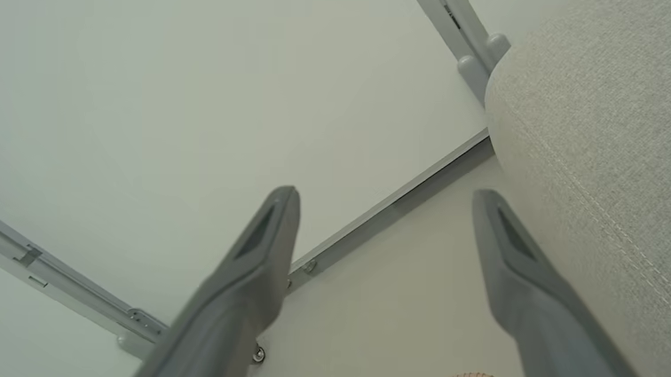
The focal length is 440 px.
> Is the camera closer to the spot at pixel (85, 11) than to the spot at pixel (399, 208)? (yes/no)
Yes.
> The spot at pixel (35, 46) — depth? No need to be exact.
Around 31 in.
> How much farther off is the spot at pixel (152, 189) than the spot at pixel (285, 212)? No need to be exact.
Around 33 in.
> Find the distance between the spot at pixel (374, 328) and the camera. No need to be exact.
Around 33 in.
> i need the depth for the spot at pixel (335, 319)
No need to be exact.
Around 37 in.
